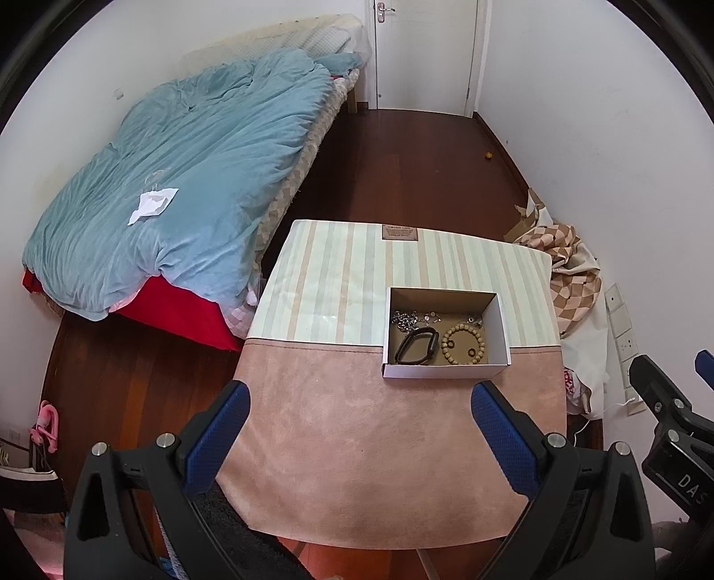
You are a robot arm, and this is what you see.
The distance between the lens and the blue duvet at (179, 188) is 436 mm.
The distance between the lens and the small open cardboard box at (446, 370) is 362 mm.
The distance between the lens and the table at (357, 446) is 357 mm.
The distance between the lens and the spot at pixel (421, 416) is 375 mm.
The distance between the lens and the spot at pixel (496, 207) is 1267 mm.
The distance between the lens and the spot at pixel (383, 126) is 1779 mm.
